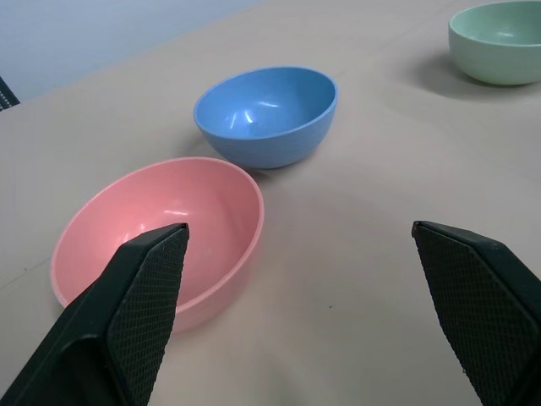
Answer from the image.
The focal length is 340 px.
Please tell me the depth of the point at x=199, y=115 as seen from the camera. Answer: about 11.9 in
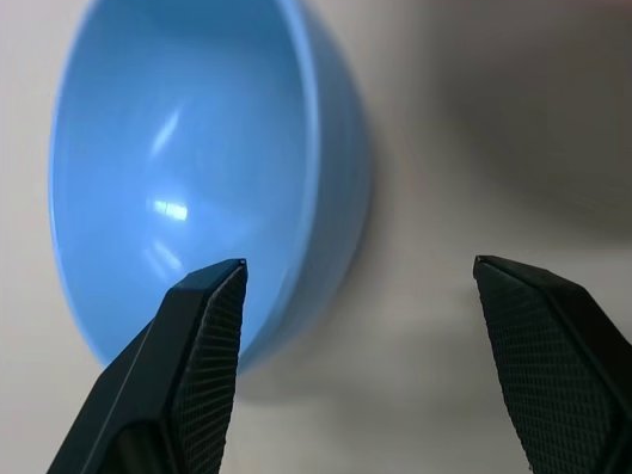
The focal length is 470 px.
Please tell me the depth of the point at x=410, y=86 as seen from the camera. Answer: about 5.8 in
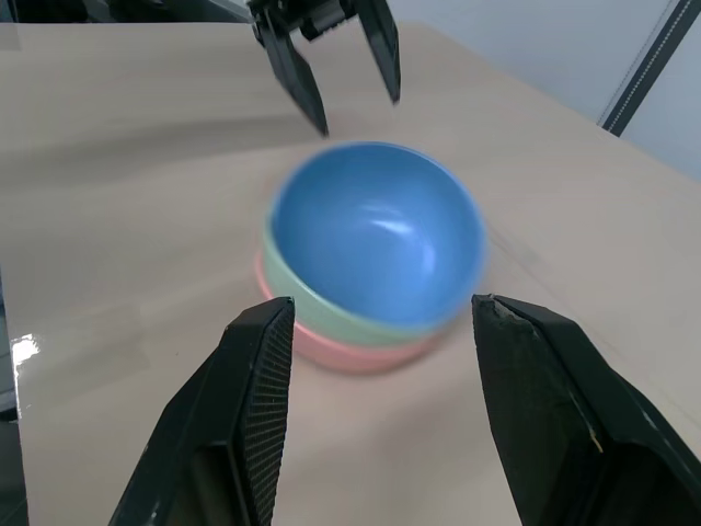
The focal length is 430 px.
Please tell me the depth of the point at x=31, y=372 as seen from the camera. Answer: about 10.2 in
